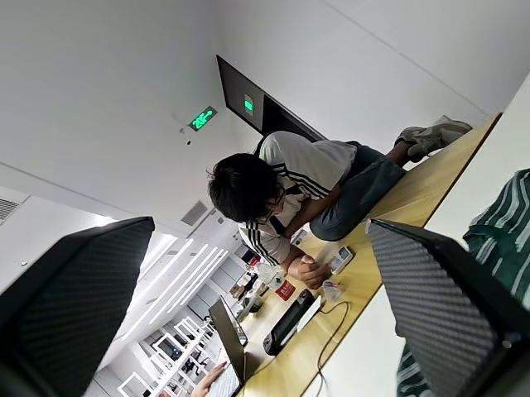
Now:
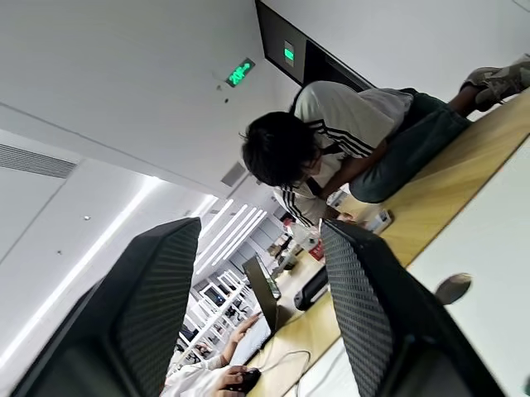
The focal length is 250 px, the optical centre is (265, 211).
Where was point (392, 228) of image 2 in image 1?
[351, 266]
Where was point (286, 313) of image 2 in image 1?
[255, 360]
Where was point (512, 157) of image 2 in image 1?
[443, 201]
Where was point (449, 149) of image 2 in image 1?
[392, 193]
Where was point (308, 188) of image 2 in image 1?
[272, 227]
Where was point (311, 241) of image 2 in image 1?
[278, 280]
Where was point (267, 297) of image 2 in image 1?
[234, 343]
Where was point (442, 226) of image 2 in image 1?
hidden
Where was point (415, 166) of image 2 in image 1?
[365, 207]
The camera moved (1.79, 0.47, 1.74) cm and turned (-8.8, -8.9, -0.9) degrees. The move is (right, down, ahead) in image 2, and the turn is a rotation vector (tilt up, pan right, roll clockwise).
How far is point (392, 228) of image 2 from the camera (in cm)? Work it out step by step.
Same point in image 1: (351, 266)
Lens distortion: small
With the camera's turn undone = (351, 266) rotated by (8.8, 8.9, 0.9) degrees = (394, 231)
Parallax in y = 231 - 228 = 3 px, too small to triangulate
Depth ≈ 62.6 cm
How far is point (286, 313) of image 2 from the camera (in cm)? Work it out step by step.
Same point in image 1: (255, 360)
Lens distortion: small
With the camera's turn undone = (255, 360) rotated by (8.8, 8.9, 0.9) degrees = (291, 313)
Parallax in x = 291 - 286 = 5 px, too small to triangulate
Depth ≈ 83.4 cm
